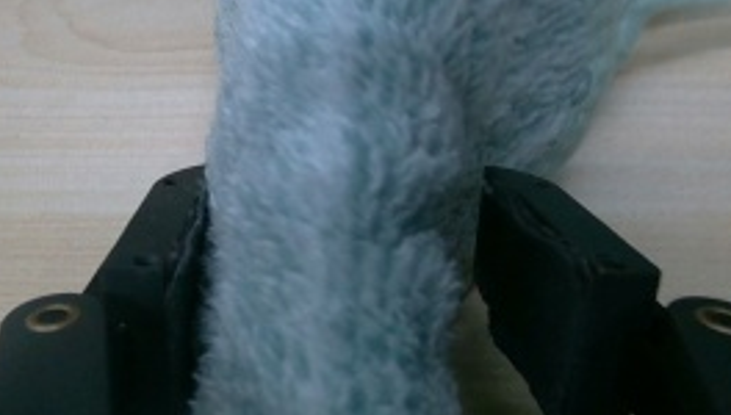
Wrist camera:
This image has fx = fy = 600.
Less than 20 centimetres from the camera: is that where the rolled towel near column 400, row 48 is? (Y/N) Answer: Y
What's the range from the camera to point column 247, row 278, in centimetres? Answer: It's about 6.8 centimetres away.
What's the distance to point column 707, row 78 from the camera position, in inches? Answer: Close to 5.5 inches.
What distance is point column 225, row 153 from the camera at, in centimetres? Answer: The camera is 7.5 centimetres from point column 225, row 153.
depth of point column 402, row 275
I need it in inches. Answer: Point column 402, row 275 sits about 2.5 inches away.
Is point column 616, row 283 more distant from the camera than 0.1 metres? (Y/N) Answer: N
